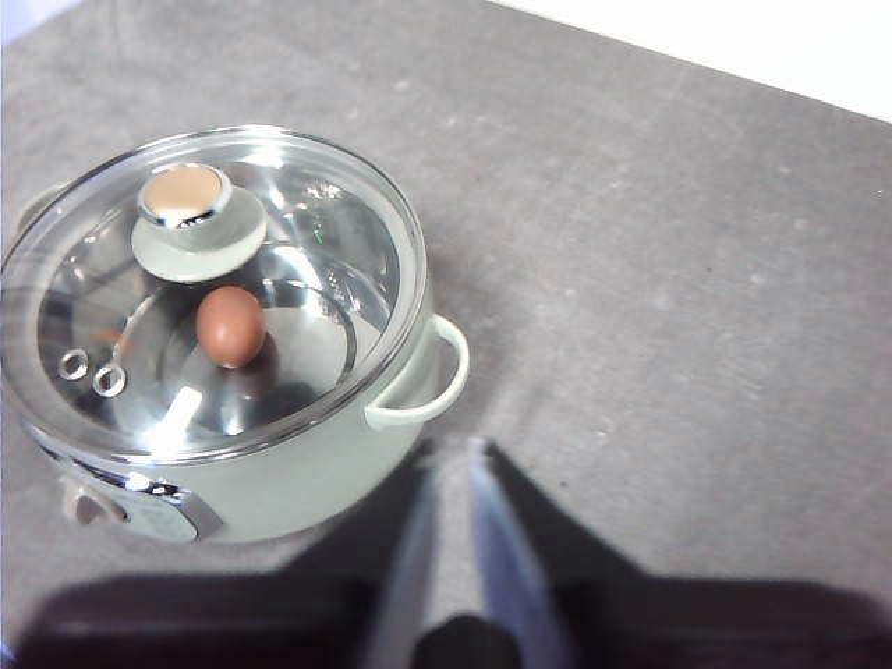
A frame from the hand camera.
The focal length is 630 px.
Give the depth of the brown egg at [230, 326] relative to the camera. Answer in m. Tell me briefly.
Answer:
The brown egg at [230, 326] lies at roughly 0.393m from the camera.
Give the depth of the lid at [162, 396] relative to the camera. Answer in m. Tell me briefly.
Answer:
The lid at [162, 396] lies at roughly 0.426m from the camera.
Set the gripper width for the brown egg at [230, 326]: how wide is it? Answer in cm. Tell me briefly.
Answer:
Edge to edge, the brown egg at [230, 326] spans 4.1cm.
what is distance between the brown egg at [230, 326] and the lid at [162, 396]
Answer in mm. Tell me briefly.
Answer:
Measured in 3D, the distance from the brown egg at [230, 326] to the lid at [162, 396] is 81mm.
